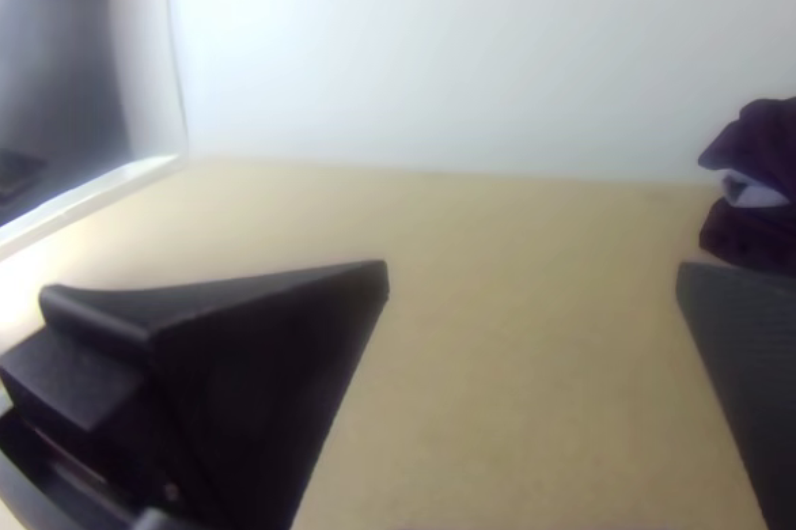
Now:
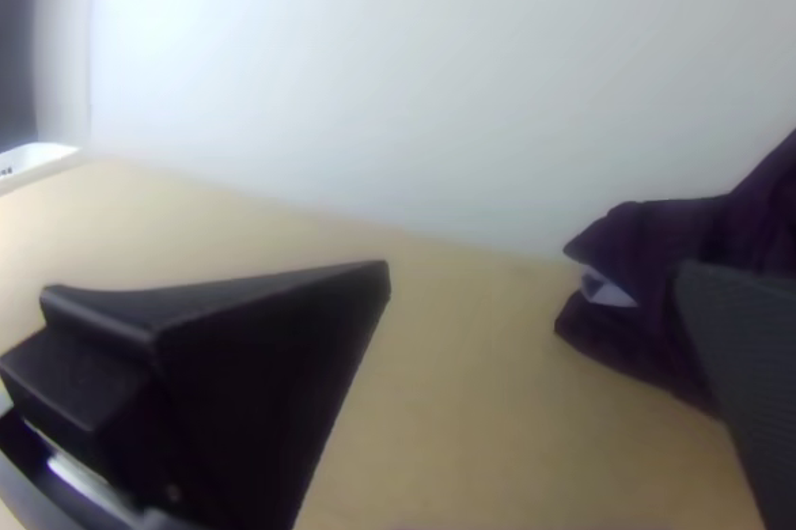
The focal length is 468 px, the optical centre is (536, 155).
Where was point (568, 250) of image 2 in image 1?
[704, 161]
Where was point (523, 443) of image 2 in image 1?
[685, 359]
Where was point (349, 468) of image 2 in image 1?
[496, 405]
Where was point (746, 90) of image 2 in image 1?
out of view
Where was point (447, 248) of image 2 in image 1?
[577, 184]
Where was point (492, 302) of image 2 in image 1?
[631, 227]
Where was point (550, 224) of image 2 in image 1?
[677, 154]
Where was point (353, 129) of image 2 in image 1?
[464, 86]
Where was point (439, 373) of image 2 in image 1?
[586, 298]
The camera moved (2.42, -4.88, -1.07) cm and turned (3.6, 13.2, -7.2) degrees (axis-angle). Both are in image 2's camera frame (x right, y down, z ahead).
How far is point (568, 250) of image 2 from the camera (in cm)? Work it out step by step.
Same point in image 1: (704, 161)
Lens distortion: too large to triangulate
Estimated depth: about 46.1 cm
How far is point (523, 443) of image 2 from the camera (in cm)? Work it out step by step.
Same point in image 1: (685, 359)
Lens distortion: too large to triangulate
Estimated depth: about 28.8 cm
